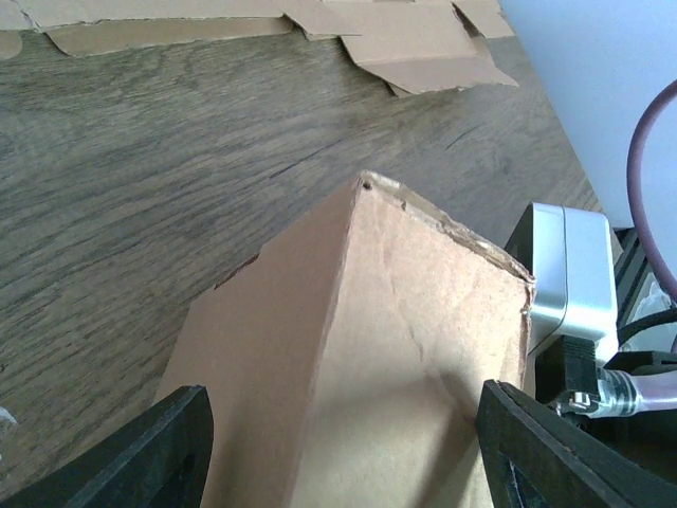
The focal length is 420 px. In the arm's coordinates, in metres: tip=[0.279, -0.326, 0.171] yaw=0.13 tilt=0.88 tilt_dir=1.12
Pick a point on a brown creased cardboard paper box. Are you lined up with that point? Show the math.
Brown creased cardboard paper box: pixel (344, 351)
Going straight down, the gripper lands at: (182, 387)
Error right in the picture ≈ -0.009 m (measured parallel to the ground, though from here the point appears right of the landing spot)
Error up in the picture ≈ 0.012 m
Picture right, in the arm's axes = (cos(yaw), sin(yaw)) = (cos(0.13), sin(0.13)) = (0.992, 0.130)
Picture up, in the arm's axes = (-sin(yaw), cos(yaw)) = (-0.130, 0.992)
Move = error right · picture right + error up · picture up = -0.009 · (0.992, 0.130) + 0.012 · (-0.130, 0.992) = (-0.010, 0.011) m
Target = tip + move = (0.279, -0.326) + (-0.010, 0.011) = (0.269, -0.315) m
Distance to move = √((-0.010)² + 0.011²) = 0.015 m
Lined up (within 0.02 m)? 0.015 < 0.02, so yes
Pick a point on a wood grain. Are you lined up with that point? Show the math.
Wood grain: pixel (156, 163)
Going straight down, the gripper lands at: (182, 387)
Error right in the picture ≈ -0.027 m
Error up in the picture ≈ 0.127 m
Picture right, in the arm's axes = (cos(yaw), sin(yaw)) = (cos(0.13), sin(0.13)) = (0.992, 0.130)
Picture up, in the arm's axes = (-sin(yaw), cos(yaw)) = (-0.130, 0.992)
Move = error right · picture right + error up · picture up = -0.027 · (0.992, 0.130) + 0.127 · (-0.130, 0.992) = (-0.043, 0.122) m
Target = tip + move = (0.279, -0.326) + (-0.043, 0.122) = (0.236, -0.204) m
Distance to move = √((-0.043)² + 0.122²) = 0.129 m
Lined up (within 0.02 m)? 0.129 ≥ 0.02, so no
